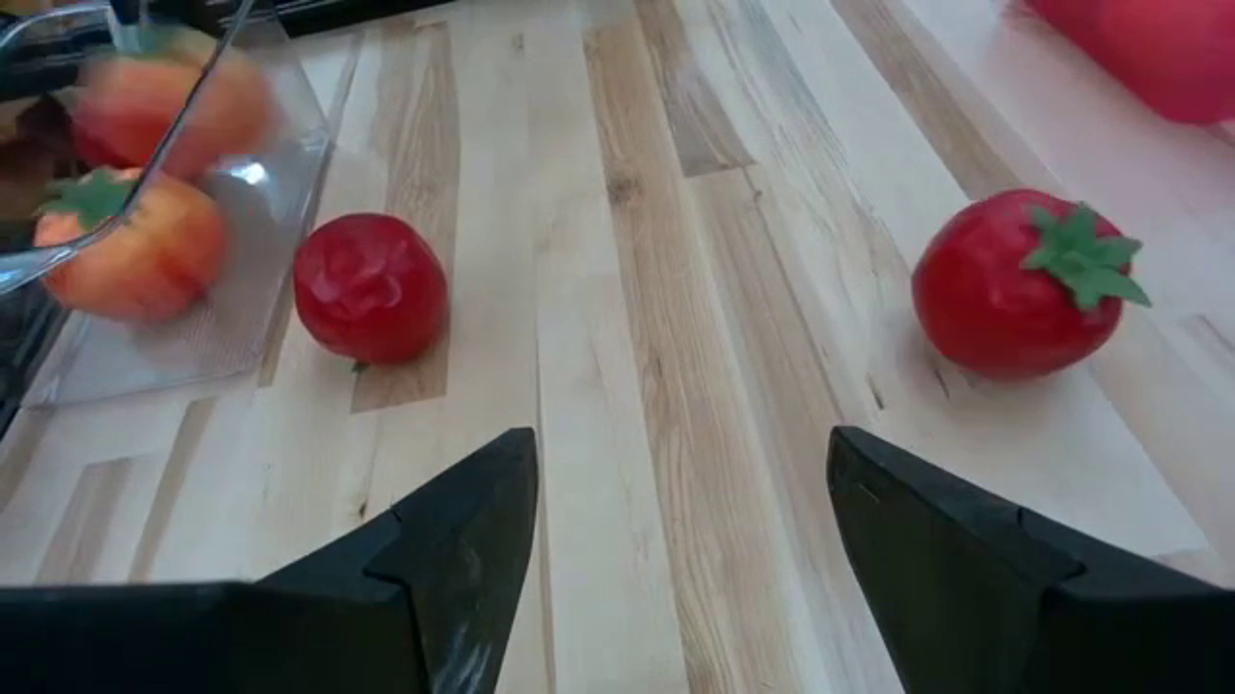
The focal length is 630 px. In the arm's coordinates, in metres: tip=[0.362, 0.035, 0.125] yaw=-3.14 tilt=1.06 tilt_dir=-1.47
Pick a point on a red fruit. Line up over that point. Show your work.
Red fruit: pixel (1023, 282)
Where the gripper would land: (726, 659)
Gap right in the image ≈ 0.111 m
Gap up in the image ≈ 0.098 m
Image right, in the arm's axes = (cos(yaw), sin(yaw)) = (cos(-3.14), sin(-3.14)) = (-1.000, -0.002)
Image up, in the arm's axes = (-sin(yaw), cos(yaw)) = (0.002, -1.000)
Move = gap right × image right + gap up × image up = 0.111 × (-1.000, -0.002) + 0.098 × (0.002, -1.000) = (-0.111, -0.098) m
Goal = tip + move = (0.362, 0.035) + (-0.111, -0.098) = (0.251, -0.063) m
Length of the move = √((-0.111)² + (-0.098)²) = 0.148 m
Lined up to begin with (within 0.02 m)? 0.148 ≥ 0.02, so no
